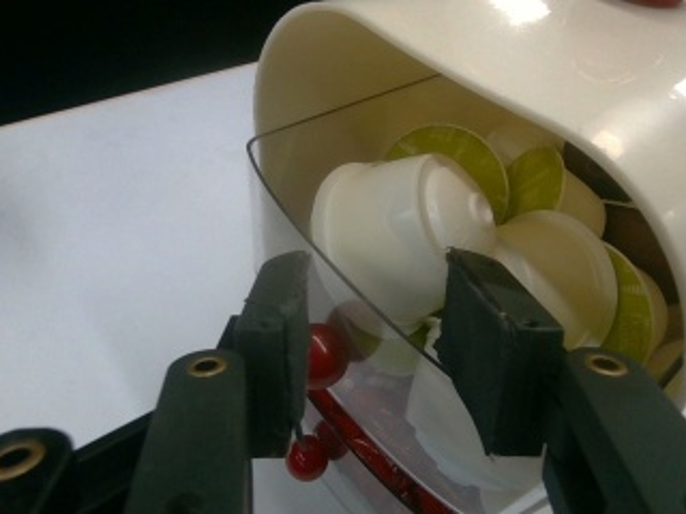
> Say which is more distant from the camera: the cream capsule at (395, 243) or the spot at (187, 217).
spot at (187, 217)
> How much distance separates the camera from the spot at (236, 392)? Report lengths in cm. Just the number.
6.3
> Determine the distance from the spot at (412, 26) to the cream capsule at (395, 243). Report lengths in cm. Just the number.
4.4
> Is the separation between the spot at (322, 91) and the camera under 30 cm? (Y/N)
Y.
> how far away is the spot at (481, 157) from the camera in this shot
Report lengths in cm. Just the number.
16.8
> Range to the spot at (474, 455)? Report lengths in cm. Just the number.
9.8
